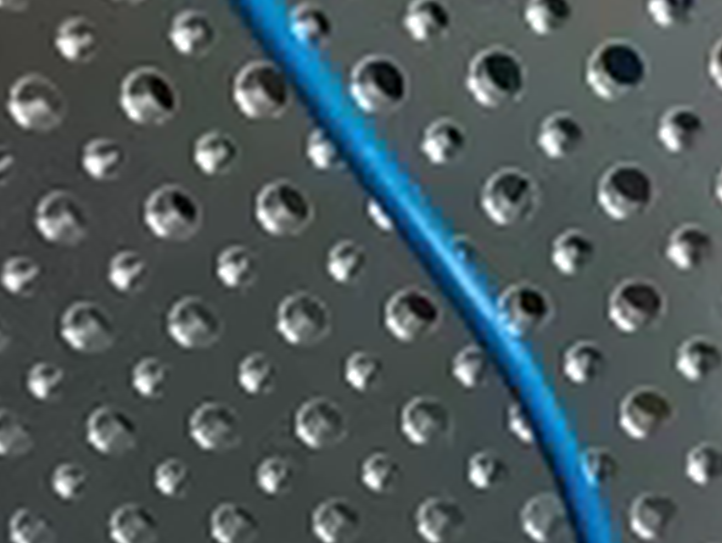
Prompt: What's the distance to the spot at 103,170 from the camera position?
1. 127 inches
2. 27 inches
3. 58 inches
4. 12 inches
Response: 4

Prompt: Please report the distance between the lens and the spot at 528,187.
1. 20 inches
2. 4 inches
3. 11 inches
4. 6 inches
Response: 3

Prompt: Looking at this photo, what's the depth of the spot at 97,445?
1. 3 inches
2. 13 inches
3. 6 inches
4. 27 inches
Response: 2

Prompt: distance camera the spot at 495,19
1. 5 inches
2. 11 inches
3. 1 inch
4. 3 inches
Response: 2

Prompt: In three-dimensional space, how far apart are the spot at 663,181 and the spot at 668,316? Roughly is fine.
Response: 1 inch

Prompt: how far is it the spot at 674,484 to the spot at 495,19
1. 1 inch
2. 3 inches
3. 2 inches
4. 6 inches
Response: 2

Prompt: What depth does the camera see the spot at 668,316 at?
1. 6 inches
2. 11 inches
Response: 2

